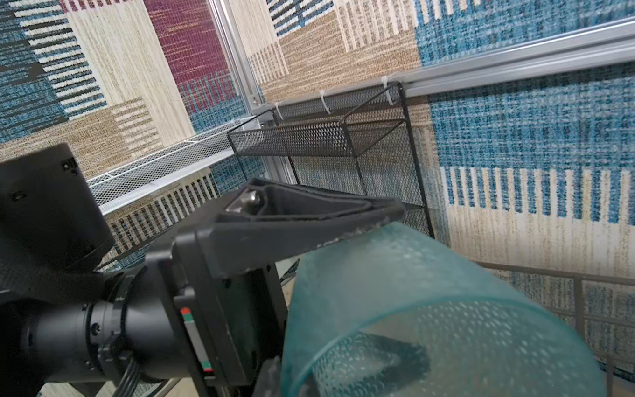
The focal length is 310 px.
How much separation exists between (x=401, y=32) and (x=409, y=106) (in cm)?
9.7

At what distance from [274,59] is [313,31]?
135mm

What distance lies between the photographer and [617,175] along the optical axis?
36.6 centimetres

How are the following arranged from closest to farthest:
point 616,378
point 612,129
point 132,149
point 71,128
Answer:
1. point 612,129
2. point 616,378
3. point 71,128
4. point 132,149

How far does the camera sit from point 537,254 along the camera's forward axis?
0.46 metres

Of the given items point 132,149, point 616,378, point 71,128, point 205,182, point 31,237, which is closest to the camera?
point 31,237

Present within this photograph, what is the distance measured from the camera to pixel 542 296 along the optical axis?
0.48 metres

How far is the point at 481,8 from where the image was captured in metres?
0.37

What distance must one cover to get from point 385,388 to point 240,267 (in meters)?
0.07

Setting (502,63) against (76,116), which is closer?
(502,63)

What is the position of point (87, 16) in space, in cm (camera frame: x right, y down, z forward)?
(-41.7, -30.9, 53.0)

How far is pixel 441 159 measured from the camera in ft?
1.64

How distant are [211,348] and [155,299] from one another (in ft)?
0.12

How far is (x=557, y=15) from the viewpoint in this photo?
0.34 metres

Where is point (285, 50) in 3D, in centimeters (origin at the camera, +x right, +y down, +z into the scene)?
(-6.5, -27.0, 61.2)

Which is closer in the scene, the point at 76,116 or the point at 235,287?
the point at 235,287

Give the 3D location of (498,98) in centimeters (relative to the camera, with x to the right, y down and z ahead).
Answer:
(21.6, -11.3, 40.7)

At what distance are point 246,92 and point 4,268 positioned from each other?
2.201 ft

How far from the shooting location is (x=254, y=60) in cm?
69.6

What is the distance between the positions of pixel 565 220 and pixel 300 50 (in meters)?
0.47

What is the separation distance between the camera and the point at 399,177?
56.8 cm

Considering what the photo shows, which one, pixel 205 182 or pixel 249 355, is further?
pixel 205 182

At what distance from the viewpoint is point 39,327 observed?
146 mm
